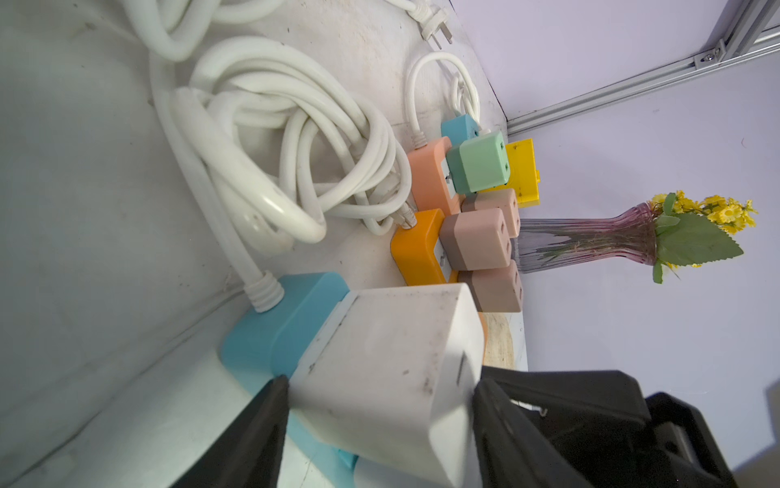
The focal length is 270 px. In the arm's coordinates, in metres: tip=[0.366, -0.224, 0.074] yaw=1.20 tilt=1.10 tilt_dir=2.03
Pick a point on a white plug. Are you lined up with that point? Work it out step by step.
White plug: pixel (380, 338)
Going straight down, the gripper lands at: (384, 395)
Offset right in the image ≈ -0.008 m
Offset up in the image ≈ 0.018 m
Image right, in the arm's axes = (cos(yaw), sin(yaw)) = (cos(1.20), sin(1.20)) = (0.362, 0.932)
Image up, in the arm's axes = (-sin(yaw), cos(yaw)) = (-0.932, 0.362)
Move = offset right * image right + offset up * image up = -0.008 * (0.362, 0.932) + 0.018 * (-0.932, 0.362) = (-0.020, -0.001) m
Goal = tip + move = (0.366, -0.224) + (-0.020, -0.001) = (0.346, -0.225) m
Distance to move = sqrt((-0.020)^2 + (-0.001)^2) = 0.02002 m
Lined up (within 0.02 m)? 0.02002 >= 0.02, so no
